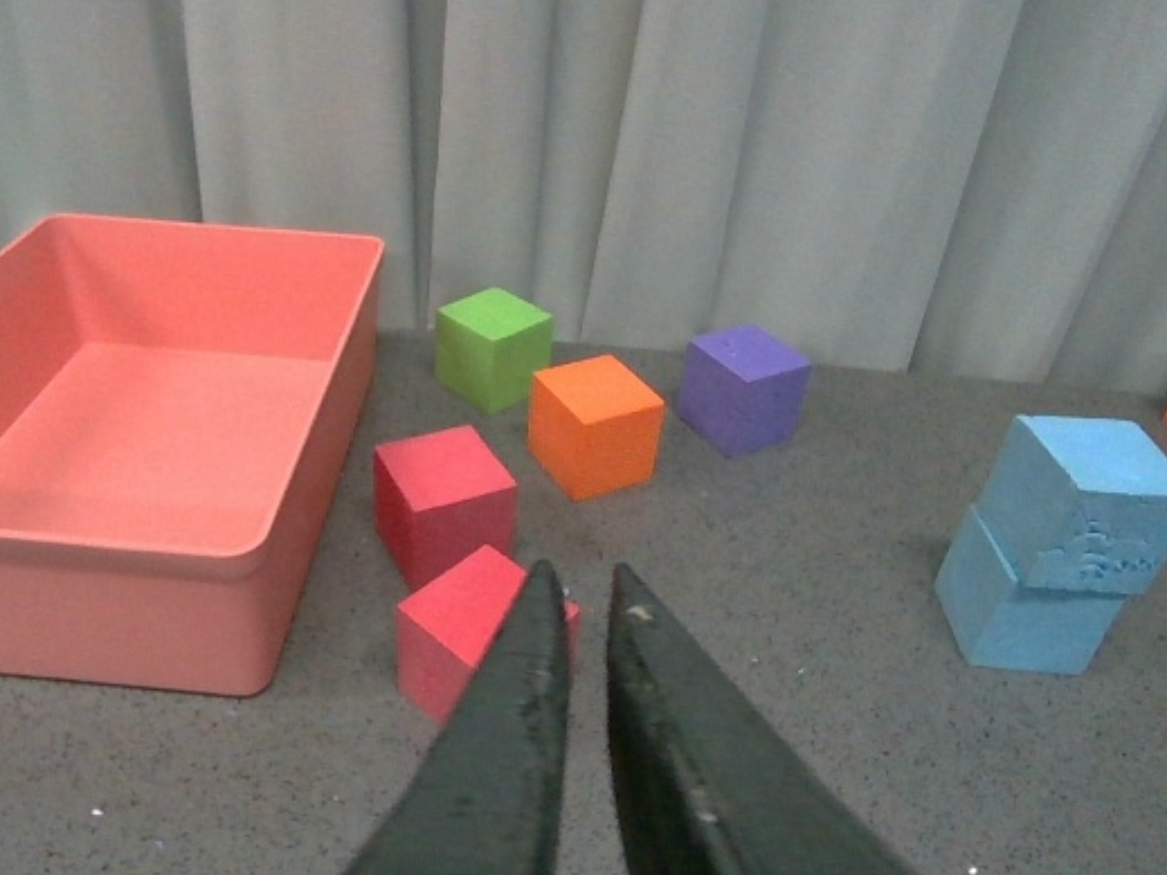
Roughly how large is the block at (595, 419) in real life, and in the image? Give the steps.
Real size: about 8.6 cm
Opposite edges: (578, 360), (615, 489)
Size in the image = sqrt((615 - 578)^2 + (489 - 360)^2) = 134 px
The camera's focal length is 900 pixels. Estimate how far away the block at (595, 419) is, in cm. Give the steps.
Distance from the camera = focal length * real size / size in the image = 900 * 8.6 / 134 = 57.8 cm
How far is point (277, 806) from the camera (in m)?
0.38
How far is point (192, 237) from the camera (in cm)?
63.7
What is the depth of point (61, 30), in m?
0.62
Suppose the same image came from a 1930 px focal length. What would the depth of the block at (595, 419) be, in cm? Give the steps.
Distance from the camera = focal length * real size / size in the image = 1930 * 8.6 / 134 = 123.9 cm
